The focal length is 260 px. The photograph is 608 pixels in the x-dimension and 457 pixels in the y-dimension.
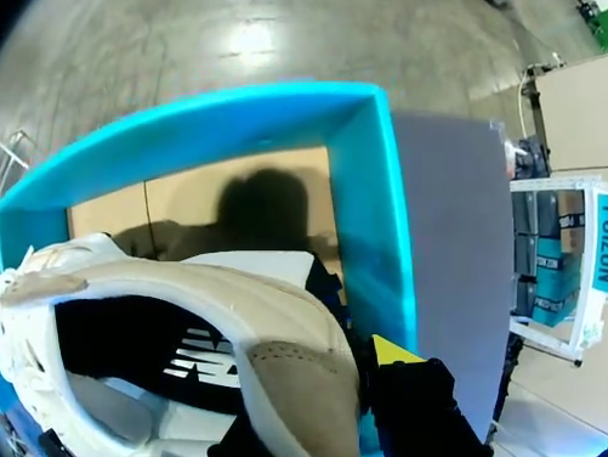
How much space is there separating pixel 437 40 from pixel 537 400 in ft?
8.440

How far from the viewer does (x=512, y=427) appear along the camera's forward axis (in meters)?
1.027

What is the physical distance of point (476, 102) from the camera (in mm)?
1210

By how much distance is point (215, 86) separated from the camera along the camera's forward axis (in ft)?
3.227

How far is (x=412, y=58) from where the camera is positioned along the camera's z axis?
1.124 m

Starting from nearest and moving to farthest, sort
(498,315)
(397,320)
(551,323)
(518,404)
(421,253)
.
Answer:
(397,320) < (421,253) < (498,315) < (551,323) < (518,404)

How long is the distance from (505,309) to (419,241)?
0.250 metres

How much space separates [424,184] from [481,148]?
0.449 feet

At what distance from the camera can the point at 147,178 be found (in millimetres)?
240

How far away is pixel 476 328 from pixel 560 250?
928 mm

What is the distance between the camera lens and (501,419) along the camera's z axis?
116.8cm

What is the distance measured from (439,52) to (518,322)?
1.700m

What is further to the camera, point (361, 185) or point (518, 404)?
point (518, 404)

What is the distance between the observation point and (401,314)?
15.8cm

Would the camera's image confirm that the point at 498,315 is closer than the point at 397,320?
No

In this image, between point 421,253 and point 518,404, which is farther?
point 518,404

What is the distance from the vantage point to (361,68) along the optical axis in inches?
42.61

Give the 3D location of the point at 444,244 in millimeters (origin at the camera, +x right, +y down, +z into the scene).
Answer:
(192, 21, 312)

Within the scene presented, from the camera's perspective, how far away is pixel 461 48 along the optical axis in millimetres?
1185

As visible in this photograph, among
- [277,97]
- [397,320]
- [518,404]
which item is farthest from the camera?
[518,404]

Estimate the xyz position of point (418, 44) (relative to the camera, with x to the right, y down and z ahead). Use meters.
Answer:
(0.612, -1.127, 1.128)

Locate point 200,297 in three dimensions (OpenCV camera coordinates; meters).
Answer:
(-0.037, 0.023, 0.082)

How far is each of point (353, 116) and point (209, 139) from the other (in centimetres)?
11.4
